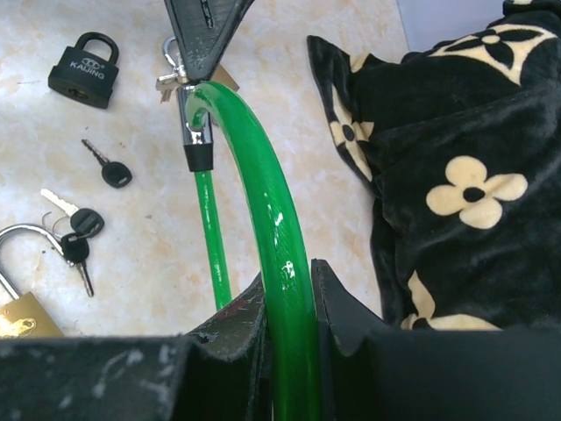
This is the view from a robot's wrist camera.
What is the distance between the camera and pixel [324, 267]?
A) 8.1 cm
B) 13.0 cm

B

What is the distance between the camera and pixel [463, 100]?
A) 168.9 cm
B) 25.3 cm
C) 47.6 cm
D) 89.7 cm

C

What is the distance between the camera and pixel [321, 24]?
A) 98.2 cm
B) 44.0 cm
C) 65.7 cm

C

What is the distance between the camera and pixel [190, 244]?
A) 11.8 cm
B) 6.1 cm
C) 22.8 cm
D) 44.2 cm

D

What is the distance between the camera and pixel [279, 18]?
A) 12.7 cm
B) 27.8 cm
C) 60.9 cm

C

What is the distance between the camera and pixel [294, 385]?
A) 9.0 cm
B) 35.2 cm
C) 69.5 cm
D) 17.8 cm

A

